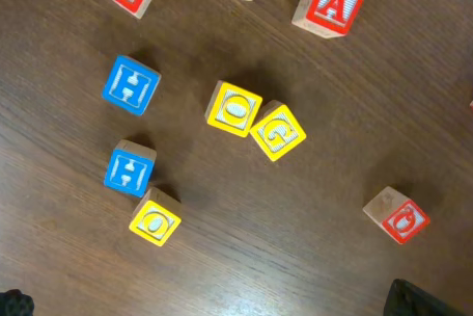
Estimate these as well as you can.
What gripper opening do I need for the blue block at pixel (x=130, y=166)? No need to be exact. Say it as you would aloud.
one inch

